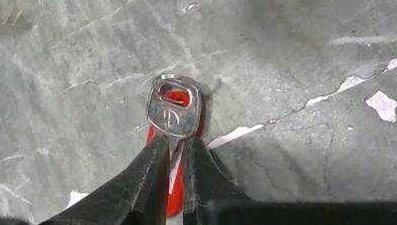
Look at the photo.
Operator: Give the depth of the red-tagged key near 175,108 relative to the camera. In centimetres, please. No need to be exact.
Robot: 16 cm.
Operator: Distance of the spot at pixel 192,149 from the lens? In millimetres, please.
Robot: 128 mm.
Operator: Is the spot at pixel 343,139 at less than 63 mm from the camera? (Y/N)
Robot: N.
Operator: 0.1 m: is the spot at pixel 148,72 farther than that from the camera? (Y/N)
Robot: Y.
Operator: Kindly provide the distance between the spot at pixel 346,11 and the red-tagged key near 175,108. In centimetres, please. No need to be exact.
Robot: 7 cm.
